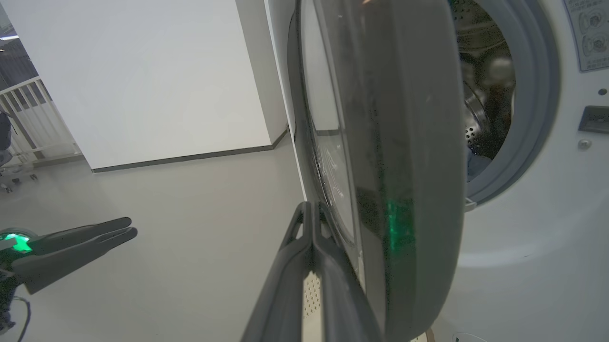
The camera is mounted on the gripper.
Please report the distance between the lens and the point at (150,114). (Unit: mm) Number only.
1674
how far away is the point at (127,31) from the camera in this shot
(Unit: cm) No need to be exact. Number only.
145
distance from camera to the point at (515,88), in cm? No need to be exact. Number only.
21
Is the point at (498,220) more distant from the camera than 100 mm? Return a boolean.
true
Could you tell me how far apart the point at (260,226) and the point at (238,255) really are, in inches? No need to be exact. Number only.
6
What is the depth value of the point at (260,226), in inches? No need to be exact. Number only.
34
